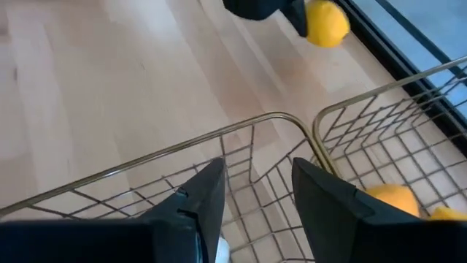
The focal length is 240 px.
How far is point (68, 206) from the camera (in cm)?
26.7
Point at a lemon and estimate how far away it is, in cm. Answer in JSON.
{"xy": [326, 17], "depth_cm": 29.6}
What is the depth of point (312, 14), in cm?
29.9
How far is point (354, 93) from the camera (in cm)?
33.2
